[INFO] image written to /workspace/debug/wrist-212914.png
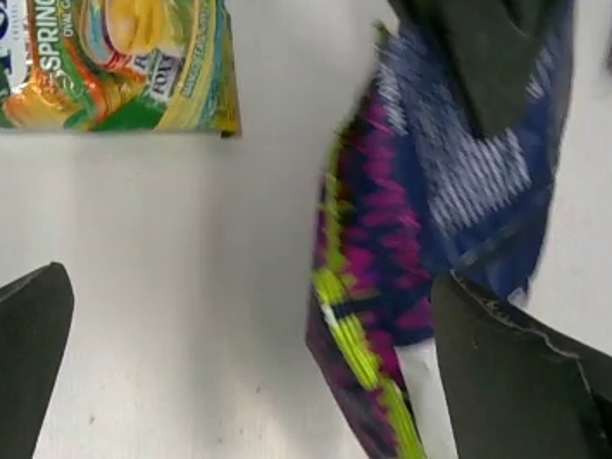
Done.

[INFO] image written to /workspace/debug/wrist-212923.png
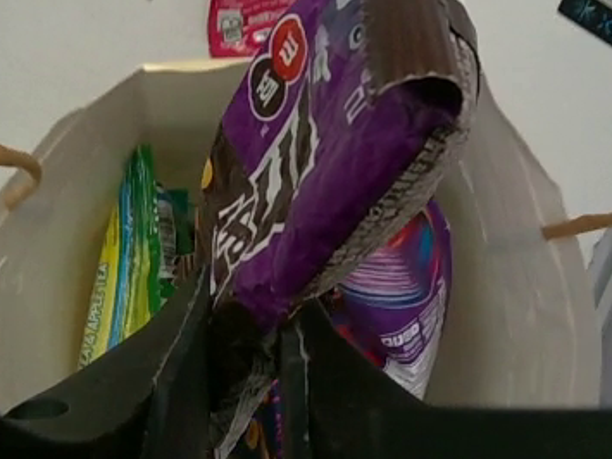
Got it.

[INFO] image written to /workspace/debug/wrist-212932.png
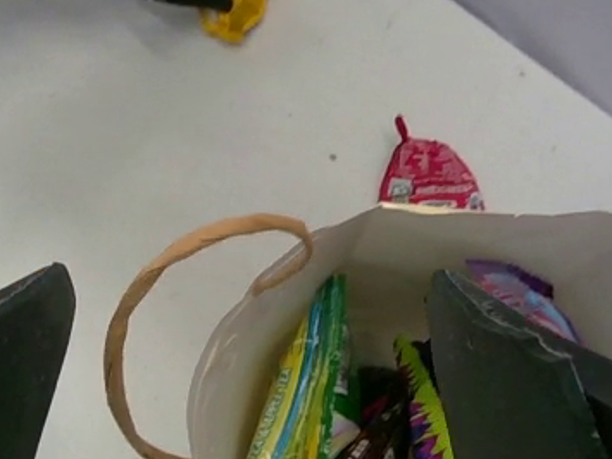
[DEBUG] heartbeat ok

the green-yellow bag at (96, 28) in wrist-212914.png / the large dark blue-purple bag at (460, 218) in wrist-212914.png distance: 0.230 m
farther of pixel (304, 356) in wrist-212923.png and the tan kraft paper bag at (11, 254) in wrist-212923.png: the tan kraft paper bag at (11, 254) in wrist-212923.png
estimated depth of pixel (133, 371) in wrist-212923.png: 0.089 m
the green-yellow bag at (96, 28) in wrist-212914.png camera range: 0.350 m
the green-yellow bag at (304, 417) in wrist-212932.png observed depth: 0.318 m
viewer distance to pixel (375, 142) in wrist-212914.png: 0.203 m
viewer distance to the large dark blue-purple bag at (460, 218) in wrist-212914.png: 0.220 m
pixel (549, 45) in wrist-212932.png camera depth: 0.634 m
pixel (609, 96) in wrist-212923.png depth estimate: 0.551 m
